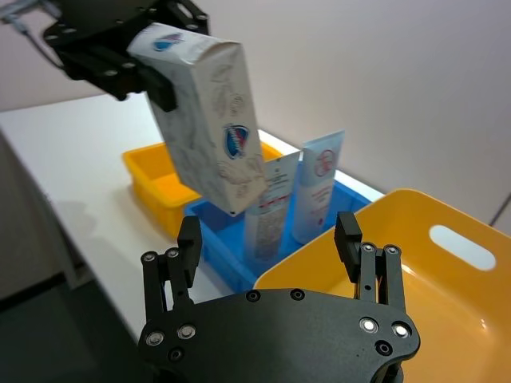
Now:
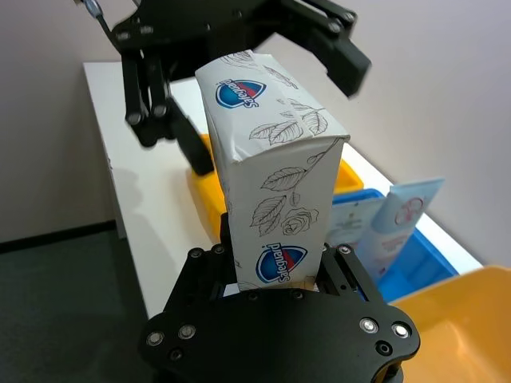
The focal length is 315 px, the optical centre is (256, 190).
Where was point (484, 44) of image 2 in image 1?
[349, 29]
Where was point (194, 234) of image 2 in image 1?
[150, 240]
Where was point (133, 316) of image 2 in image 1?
[107, 361]
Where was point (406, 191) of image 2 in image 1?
[318, 145]
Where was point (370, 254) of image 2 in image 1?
[306, 209]
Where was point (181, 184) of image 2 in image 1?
[126, 201]
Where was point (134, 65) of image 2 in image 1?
[79, 63]
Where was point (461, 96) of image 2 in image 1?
[346, 72]
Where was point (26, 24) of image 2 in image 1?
out of view
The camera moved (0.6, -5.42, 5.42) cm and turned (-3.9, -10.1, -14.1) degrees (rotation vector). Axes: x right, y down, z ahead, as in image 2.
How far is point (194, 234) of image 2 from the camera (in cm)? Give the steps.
Match in image 1: (150, 240)
Lens distortion: small
Without the rotation = (150, 240) rotated by (3.9, 10.1, 14.1) degrees = (203, 197)
Parallax in y = 197 - 234 = -37 px
Pixels from centre = 197 - 190 = 7 px
Depth = (focal length × move down - pixels from centre × move ahead) / parallax = (315 × (-5.42) - 7 × 5.42) / (-37) = (-1707.3 - 37.94) / (-37) = -1745.24 / (-37) = 47.2 cm
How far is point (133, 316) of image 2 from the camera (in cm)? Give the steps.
Match in image 1: (107, 361)
Lens distortion: small
Without the rotation = (107, 361) rotated by (3.9, 10.1, 14.1) degrees = (143, 293)
Parallax in y = 293 - 316 = -23 px
Pixels from centre = 293 - 190 = 103 px
Depth = (focal length × move down - pixels from centre × move ahead) / parallax = (315 × (-5.42) - 103 × 5.42) / (-23) = (-1707.3 - 558.26) / (-23) = -2265.56 / (-23) = 98.5 cm
